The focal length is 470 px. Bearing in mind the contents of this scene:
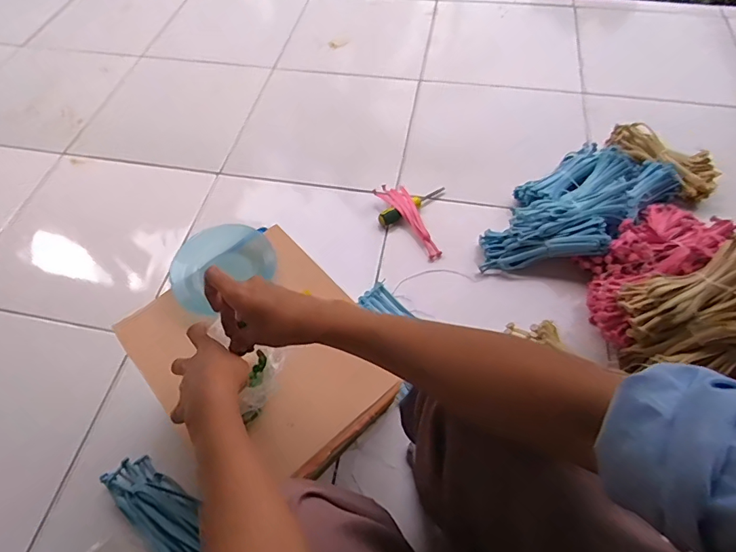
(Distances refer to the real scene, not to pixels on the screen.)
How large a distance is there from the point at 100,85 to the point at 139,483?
106.9cm

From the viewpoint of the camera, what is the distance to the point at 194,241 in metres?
0.570

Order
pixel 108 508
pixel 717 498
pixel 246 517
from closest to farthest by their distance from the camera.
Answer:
pixel 717 498 < pixel 246 517 < pixel 108 508

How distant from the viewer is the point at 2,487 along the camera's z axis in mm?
945

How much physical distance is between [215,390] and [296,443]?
6.74 inches

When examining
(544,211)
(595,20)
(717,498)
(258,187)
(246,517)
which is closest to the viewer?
(717,498)

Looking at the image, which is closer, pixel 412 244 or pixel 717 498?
pixel 717 498

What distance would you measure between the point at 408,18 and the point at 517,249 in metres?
0.898

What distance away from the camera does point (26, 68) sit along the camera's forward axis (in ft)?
3.681

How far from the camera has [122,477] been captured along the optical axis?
669 mm

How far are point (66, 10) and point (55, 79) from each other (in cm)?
45.6

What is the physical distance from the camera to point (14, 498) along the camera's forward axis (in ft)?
3.119

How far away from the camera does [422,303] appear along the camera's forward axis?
837mm

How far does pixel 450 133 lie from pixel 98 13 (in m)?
1.200

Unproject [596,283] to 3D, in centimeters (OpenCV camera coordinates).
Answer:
(37.2, 1.0, 78.1)

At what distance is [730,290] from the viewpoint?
2.115ft

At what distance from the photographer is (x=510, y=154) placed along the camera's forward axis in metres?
1.195

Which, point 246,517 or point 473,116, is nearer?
point 246,517

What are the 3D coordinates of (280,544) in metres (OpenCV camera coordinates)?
(-0.052, 0.158, 0.286)

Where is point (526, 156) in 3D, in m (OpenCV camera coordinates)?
(0.397, -0.300, 1.173)

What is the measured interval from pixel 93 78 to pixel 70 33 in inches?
14.55

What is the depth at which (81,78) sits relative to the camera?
1198mm

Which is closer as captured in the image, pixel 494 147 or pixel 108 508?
pixel 108 508
